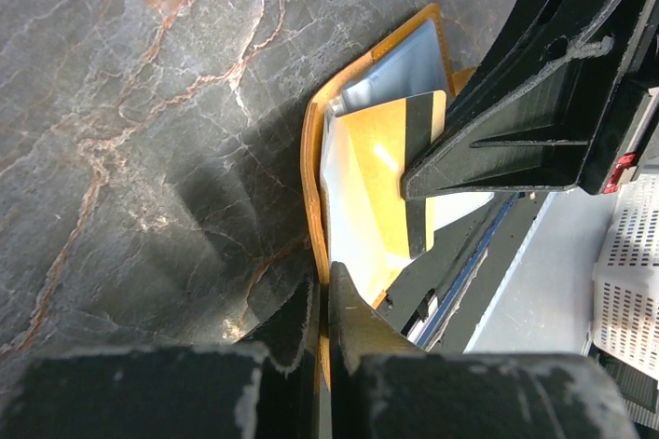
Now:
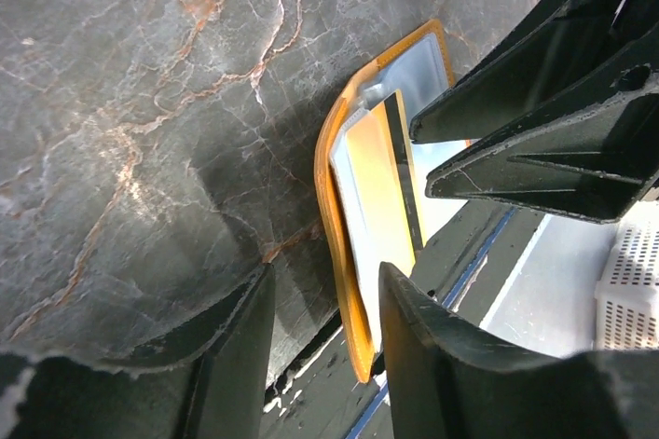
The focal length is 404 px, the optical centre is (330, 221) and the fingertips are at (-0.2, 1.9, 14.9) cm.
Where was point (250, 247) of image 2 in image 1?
[237, 264]
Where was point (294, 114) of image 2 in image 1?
[279, 115]
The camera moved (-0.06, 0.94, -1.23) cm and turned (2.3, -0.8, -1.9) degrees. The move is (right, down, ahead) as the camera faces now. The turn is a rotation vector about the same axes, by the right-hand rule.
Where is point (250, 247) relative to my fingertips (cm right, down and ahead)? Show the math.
In image 1: (237, 264)
Lens distortion: small
Without the rotation = (237, 264) rotated by (-2.3, 0.8, 1.9) degrees = (241, 277)
Parallax in y = 277 − 247 = 30 px
Pixels from centre = 277 − 221 = 56 px
Depth = (focal length × move down − pixels from centre × move ahead) ÷ parallax = (404 × 0.94 − 56 × (-1.23)) ÷ 30 = (379.76 − (-68.88)) ÷ 30 = 448.64 ÷ 30 = 15.0 cm
Right of the camera = (x − centre x) × depth ÷ focal length = (250 − 330) × 15.0 ÷ 404 = -3.0 cm
Down from the camera = (y − centre y) × depth ÷ focal length = (247 − 221) × 15.0 ÷ 404 = 1.0 cm
Offset = (right, down, depth) − fingertips = (-3.0, 1.0, 15.0) − (-0.2, 1.9, 14.9) = (-2.8, -0.9, 0.1) cm
Between the fingers? maybe
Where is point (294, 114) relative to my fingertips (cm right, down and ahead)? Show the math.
In image 1: (279, 115)
Lens distortion: small
Without the rotation = (279, 115) rotated by (-2.3, 0.8, 1.9) degrees = (288, 131)
Parallax in y = 131 − 114 = 17 px
Pixels from centre = 131 − 221 = -90 px
Depth = (focal length × move down − pixels from centre × move ahead) ÷ parallax = (404 × 0.94 − (-90) × (-1.23)) ÷ 17 = (379.76 − 110.7) ÷ 17 = 269.06 ÷ 17 = 15.8 cm
Right of the camera = (x − centre x) × depth ÷ focal length = (294 − 330) × 15.8 ÷ 404 = -1.4 cm
Down from the camera = (y − centre y) × depth ÷ focal length = (114 − 221) × 15.8 ÷ 404 = -4.2 cm
Offset = (right, down, depth) − fingertips = (-1.4, -4.2, 15.8) − (-0.2, 1.9, 14.9) = (-1.2, -6.1, 0.9) cm
Between the fingers? no
